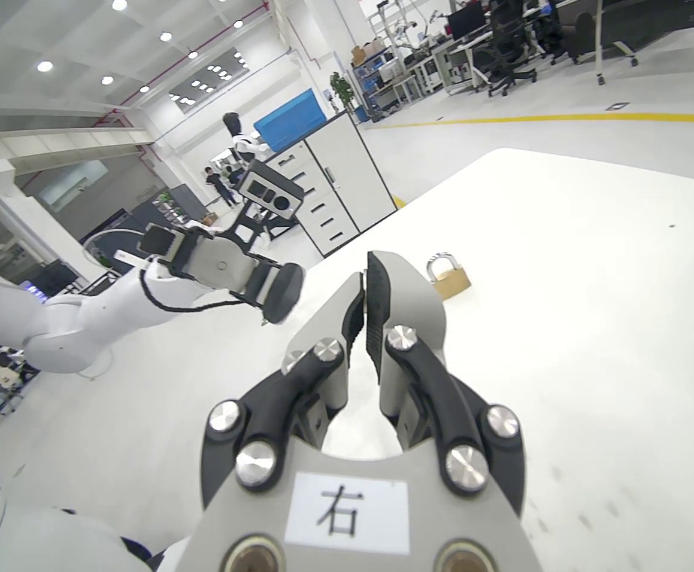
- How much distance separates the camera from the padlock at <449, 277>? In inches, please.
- Its depth is about 13.7 inches.
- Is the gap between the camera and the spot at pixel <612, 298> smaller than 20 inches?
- yep
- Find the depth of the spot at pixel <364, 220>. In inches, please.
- Around 87.2 inches.
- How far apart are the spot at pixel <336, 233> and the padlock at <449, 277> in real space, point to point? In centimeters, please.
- Around 192.6 centimeters.
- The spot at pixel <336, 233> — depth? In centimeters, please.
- The depth is 222.2 centimeters.
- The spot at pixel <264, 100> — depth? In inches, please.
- 224.1 inches or so.
